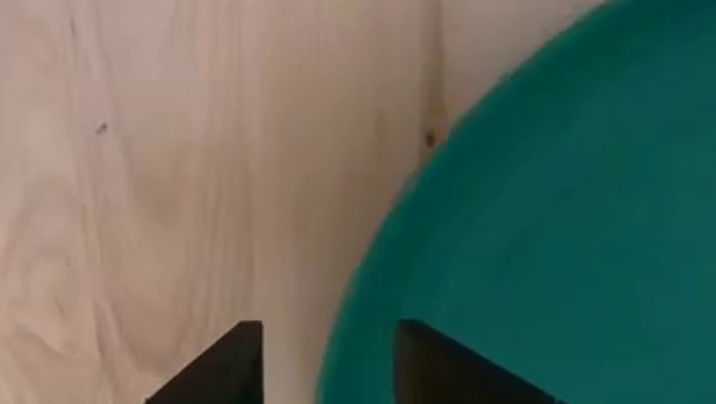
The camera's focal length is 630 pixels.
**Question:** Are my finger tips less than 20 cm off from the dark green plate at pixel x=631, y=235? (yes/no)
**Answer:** Yes.

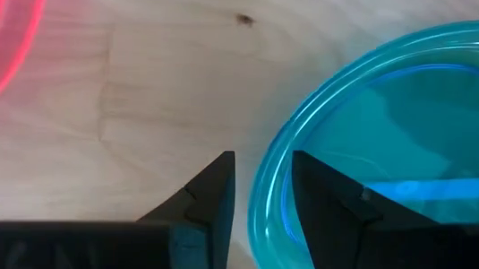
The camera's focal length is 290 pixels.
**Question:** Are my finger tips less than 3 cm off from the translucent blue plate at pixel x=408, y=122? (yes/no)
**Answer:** No.

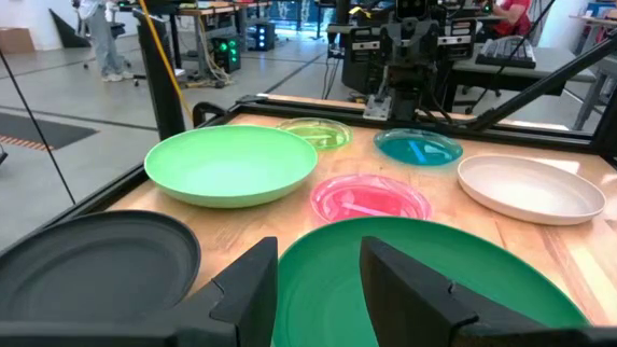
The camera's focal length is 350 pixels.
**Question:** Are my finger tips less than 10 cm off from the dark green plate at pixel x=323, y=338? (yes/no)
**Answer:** No.

